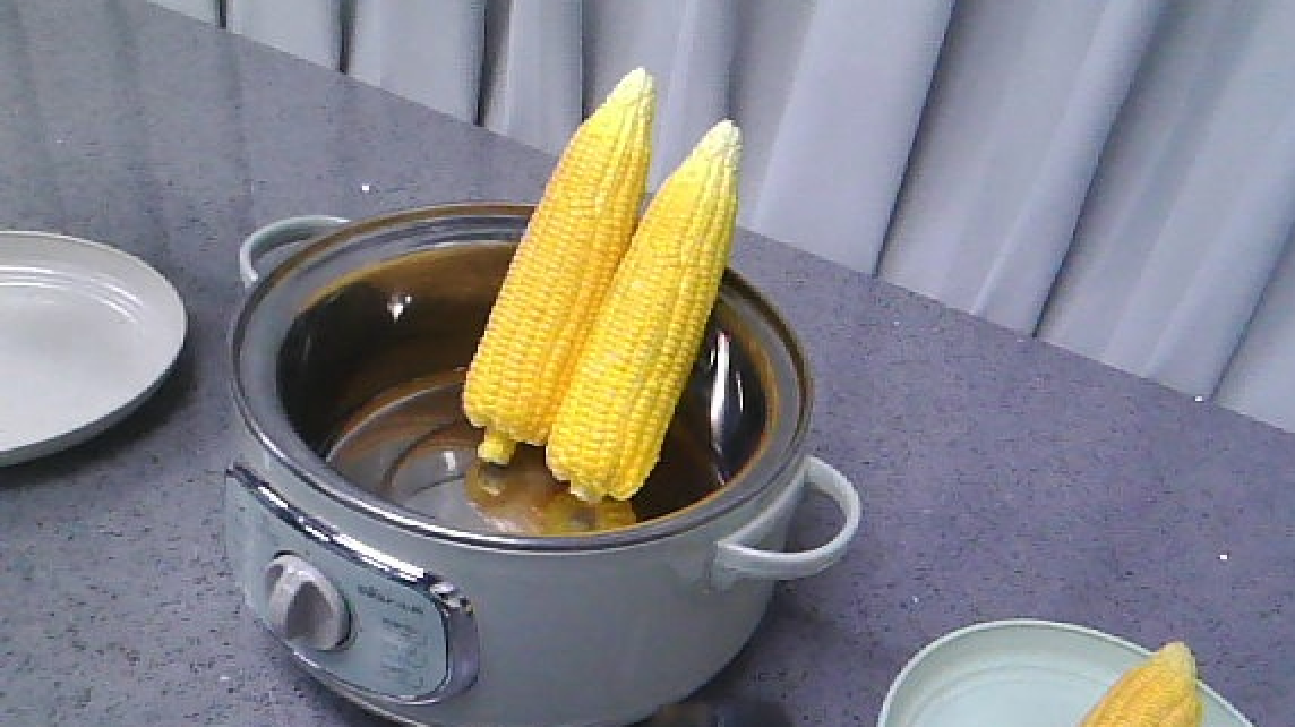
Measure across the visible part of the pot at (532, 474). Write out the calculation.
Real size ≈ 23.7 cm
Opposite edges: (233, 462), (853, 487)
Apparent size = √((853 - 233)² + (487 - 462)²) = 621 px
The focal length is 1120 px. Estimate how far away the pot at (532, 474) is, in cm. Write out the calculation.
Depth = focal length · real size / apparent size = 1120 · 23.7 / 621 = 42.7 cm
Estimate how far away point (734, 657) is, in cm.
54.0
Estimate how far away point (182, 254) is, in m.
0.702
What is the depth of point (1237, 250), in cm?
71.8
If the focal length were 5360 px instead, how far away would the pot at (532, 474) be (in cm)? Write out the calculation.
Depth = focal length · real size / apparent size = 5360 · 23.7 / 621 = 204.6 cm
